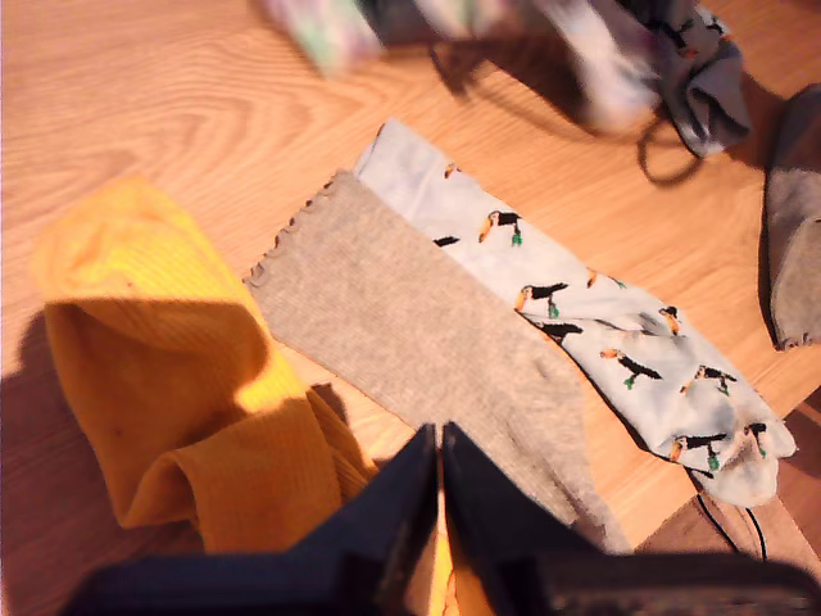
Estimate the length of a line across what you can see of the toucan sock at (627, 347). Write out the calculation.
Actual size ≈ 27.4 cm
Endpoints: (390, 122), (776, 488)
Size in pixels = √((776 - 390)² + (488 - 122)²) = 532 px
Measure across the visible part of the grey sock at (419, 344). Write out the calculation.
Actual size ≈ 20.5 cm
Endpoints: (282, 228), (604, 501)
Size in pixels = √((604 - 282)² + (501 - 228)²) = 422 px
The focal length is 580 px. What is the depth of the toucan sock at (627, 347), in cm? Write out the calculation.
Distance = focal length · actual size / size in pixels = 580 · 27.4 / 532 = 29.9 cm
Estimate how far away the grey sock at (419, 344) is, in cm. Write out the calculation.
Distance = focal length · actual size / size in pixels = 580 · 20.5 / 422 = 28.2 cm
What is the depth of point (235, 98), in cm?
29.3
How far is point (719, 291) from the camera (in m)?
0.36
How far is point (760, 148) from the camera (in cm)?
41.1
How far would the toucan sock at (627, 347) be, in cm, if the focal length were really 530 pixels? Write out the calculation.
Distance = focal length · actual size / size in pixels = 530 · 27.4 / 532 = 27.3 cm
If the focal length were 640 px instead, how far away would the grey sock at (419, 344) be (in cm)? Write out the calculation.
Distance = focal length · actual size / size in pixels = 640 · 20.5 / 422 = 31.1 cm
